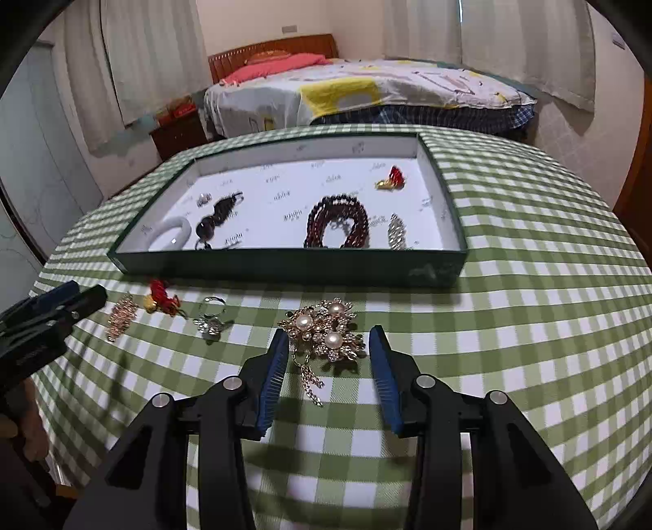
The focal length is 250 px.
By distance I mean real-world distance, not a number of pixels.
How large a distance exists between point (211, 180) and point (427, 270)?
1.065 ft

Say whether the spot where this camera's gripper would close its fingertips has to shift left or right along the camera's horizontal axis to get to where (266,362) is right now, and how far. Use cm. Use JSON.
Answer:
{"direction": "left", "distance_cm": 2.6}

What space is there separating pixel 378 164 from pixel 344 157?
0.050 meters

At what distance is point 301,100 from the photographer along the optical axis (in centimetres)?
46.4

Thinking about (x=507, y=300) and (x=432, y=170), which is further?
(x=432, y=170)

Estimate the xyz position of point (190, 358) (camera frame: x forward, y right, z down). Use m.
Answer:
(0.146, -0.096, 0.059)

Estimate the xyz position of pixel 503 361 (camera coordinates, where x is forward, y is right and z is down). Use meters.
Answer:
(0.118, 0.105, 0.054)

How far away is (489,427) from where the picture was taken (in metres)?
0.054

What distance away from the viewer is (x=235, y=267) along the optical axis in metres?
0.170

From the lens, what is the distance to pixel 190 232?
0.238 m

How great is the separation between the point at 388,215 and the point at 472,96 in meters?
0.957

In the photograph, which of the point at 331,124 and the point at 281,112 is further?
the point at 281,112

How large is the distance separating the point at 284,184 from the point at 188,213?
0.126 metres

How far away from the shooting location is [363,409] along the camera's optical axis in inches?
4.61

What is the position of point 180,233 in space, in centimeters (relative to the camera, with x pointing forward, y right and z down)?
(24.0, -16.6, -4.4)

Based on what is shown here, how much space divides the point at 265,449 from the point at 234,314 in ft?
0.313

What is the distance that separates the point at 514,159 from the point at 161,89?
258.7 centimetres

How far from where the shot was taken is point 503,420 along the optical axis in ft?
0.172

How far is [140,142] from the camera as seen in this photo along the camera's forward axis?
1664 millimetres

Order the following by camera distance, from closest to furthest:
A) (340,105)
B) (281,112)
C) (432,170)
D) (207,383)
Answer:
(207,383) → (432,170) → (340,105) → (281,112)

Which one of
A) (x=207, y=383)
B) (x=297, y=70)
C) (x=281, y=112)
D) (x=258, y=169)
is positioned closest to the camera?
(x=207, y=383)

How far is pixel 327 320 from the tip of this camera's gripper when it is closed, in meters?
0.013

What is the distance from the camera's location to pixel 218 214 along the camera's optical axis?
9.45 inches

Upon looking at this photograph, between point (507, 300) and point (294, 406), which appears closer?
point (294, 406)

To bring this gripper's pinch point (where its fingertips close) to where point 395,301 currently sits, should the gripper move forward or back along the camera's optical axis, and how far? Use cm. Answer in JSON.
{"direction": "forward", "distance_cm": 2.9}

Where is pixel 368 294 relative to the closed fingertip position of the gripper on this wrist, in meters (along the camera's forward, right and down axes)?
(0.035, 0.024, -0.022)

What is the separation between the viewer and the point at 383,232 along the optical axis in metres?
0.200
